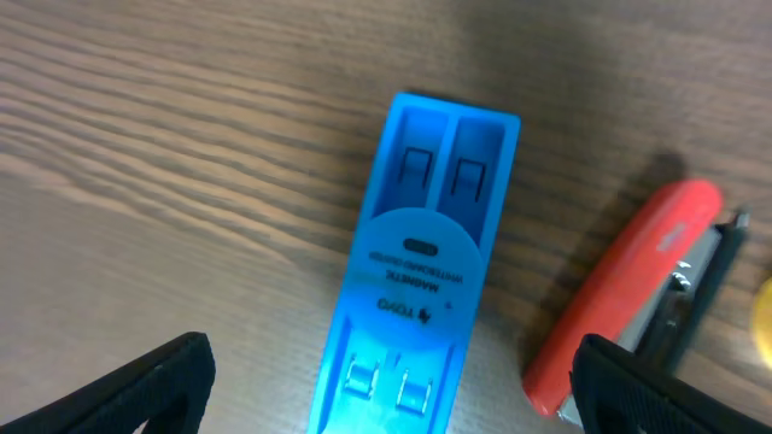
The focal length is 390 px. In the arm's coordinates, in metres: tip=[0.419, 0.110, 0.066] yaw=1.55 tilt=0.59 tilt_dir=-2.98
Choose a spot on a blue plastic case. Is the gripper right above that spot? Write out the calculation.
Blue plastic case: at (414, 281)
Spot straight below the gripper: (402, 327)
Gap right in the image ≈ 0.005 m
Gap up in the image ≈ 0.017 m
Image right, in the arm's axes = (cos(yaw), sin(yaw)) = (cos(1.55), sin(1.55)) = (0.021, 1.000)
Image up, in the arm's axes = (-sin(yaw), cos(yaw)) = (-1.000, 0.021)
Move = gap right × image right + gap up × image up = 0.005 × (0.021, 1.000) + 0.017 × (-1.000, 0.021) = (-0.017, 0.005) m
Goal = tip + move = (0.419, 0.110) + (-0.017, 0.005) = (0.402, 0.115) m
Distance to move = √((-0.017)² + 0.005²) = 0.018 m
Lined up (within 0.02 m)? 0.018 < 0.02, so yes
